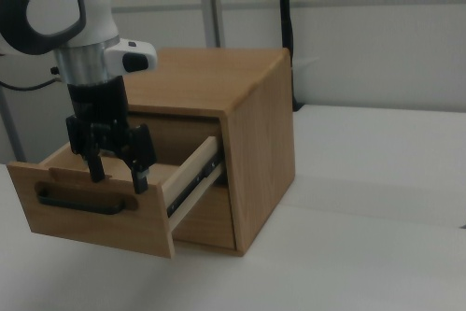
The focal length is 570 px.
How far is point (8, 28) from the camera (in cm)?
61.5
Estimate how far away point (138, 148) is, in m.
0.766
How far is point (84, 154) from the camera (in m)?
0.847
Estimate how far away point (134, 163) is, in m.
0.792
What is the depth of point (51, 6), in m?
0.630
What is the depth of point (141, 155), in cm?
77.1
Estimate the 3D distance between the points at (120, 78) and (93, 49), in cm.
7.1
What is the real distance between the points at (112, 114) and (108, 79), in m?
0.045
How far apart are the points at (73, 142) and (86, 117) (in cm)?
9.9
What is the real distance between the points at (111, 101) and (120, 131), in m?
0.043
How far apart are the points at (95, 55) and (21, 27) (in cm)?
11.5
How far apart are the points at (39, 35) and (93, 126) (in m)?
0.189
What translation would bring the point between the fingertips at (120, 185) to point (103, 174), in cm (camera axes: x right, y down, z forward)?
-3.0, -1.9, 2.6
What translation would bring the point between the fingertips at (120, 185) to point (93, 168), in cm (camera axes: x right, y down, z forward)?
-4.1, -2.6, 0.8
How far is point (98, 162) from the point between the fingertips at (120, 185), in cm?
5.2
